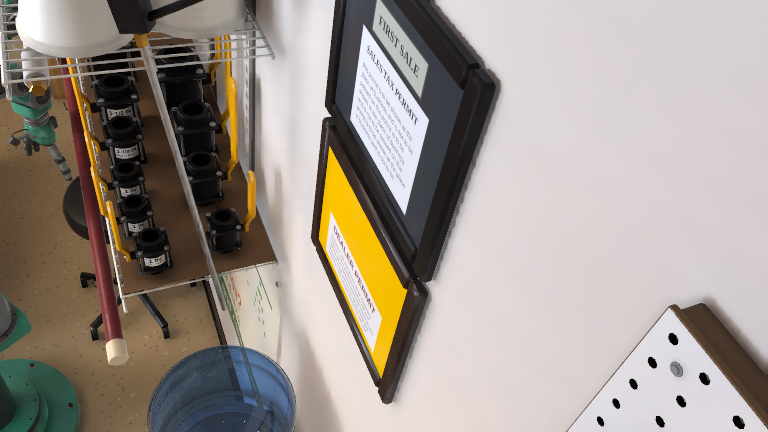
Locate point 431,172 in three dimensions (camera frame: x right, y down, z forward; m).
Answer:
(0.046, -0.042, 0.621)

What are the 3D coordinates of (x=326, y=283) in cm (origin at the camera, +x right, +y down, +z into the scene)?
(-9.7, 11.3, 108.6)

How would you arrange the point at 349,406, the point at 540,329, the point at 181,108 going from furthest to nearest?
the point at 181,108, the point at 349,406, the point at 540,329

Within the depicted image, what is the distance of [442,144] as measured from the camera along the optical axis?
58.9 cm

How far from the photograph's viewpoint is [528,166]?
19.47 inches

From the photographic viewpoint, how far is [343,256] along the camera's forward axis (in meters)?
0.931

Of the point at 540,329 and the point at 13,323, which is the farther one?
the point at 13,323

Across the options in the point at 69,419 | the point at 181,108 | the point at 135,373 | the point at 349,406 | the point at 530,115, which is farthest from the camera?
the point at 135,373

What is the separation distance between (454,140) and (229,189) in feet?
3.206

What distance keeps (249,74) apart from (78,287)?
2.003 metres

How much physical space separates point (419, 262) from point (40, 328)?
99.01 inches

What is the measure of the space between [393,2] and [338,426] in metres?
0.835

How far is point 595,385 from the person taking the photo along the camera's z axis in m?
0.471

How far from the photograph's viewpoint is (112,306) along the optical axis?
1318 mm

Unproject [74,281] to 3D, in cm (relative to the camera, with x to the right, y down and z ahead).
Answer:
(-136.8, 29.0, 285.7)

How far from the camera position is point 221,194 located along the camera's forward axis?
1394 mm

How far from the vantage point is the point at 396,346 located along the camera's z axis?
0.788 m

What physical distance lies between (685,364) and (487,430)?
1.070 ft

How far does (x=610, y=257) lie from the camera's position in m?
0.430

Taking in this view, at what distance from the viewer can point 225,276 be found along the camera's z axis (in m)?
2.249

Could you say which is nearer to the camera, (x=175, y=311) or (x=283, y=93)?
(x=283, y=93)

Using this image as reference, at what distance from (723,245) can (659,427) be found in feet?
0.380
